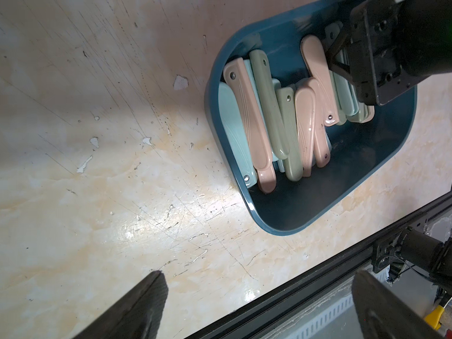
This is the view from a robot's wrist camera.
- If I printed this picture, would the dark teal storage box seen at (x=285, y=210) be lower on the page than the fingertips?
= No
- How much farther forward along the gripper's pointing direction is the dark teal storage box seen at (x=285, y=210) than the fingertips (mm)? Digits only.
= 102
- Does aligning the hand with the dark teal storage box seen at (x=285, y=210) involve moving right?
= Yes
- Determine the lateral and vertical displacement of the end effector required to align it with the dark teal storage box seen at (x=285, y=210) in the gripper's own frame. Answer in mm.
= right: 30, then down: 35
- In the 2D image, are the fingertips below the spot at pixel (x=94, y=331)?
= No
